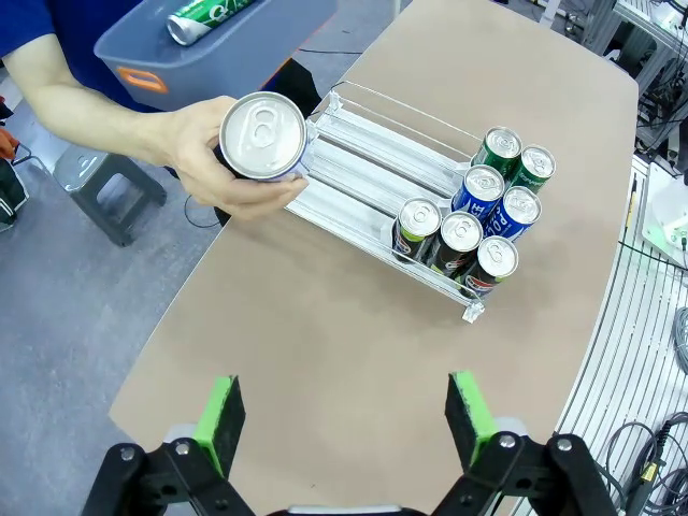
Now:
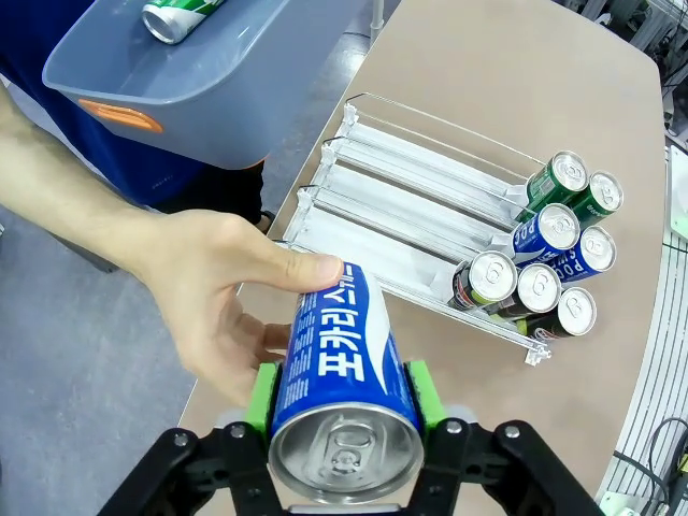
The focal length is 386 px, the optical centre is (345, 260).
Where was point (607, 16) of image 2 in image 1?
[617, 52]
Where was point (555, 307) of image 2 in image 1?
[475, 249]
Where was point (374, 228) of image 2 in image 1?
[340, 190]
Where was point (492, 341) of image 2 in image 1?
[433, 295]
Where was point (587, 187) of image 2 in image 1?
[518, 157]
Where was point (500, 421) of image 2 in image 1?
[434, 370]
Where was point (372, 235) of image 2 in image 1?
[337, 195]
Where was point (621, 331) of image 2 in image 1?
[567, 308]
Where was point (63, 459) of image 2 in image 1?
[49, 416]
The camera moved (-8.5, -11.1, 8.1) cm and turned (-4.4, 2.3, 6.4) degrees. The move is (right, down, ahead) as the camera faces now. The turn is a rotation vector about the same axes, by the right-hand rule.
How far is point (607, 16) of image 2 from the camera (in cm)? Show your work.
In image 1: (617, 52)
Lens distortion: too large to triangulate
Depth by eye ≈ 126.4 cm
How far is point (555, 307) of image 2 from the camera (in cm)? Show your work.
In image 1: (475, 249)
Lens distortion: too large to triangulate
Depth by eye ≈ 36.5 cm
